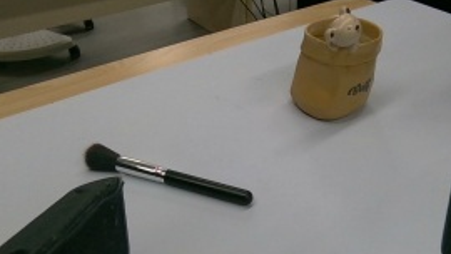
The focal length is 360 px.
Where, left or right, would the tan pouch-like cup be in a left-right mirrored copy of the picture? left
Would you need to subtract from the tan pouch-like cup's x-coordinate to reach the centre's x? yes
